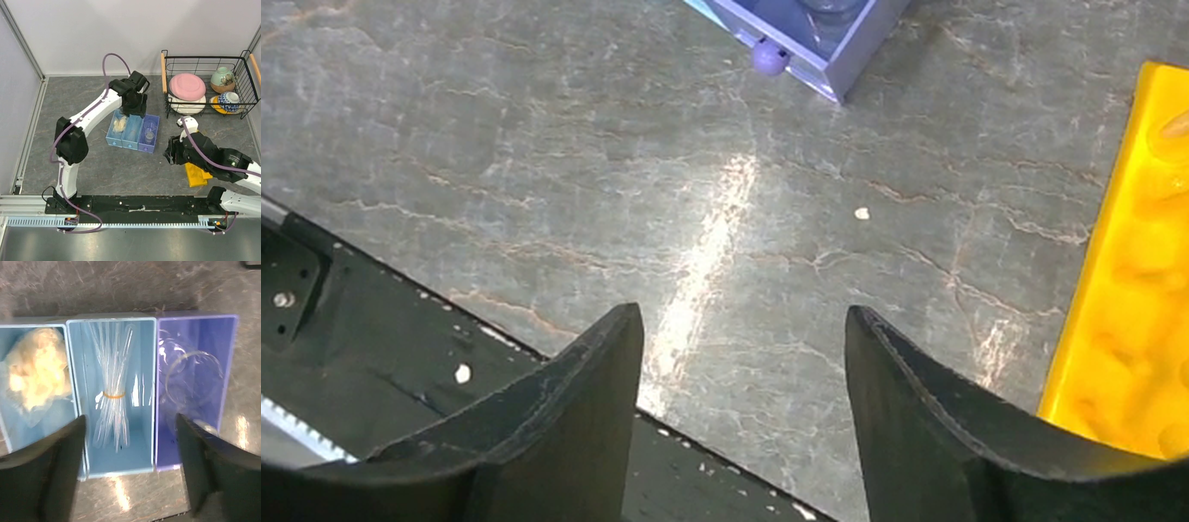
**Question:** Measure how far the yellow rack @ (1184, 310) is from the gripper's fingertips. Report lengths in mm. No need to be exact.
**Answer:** 245 mm

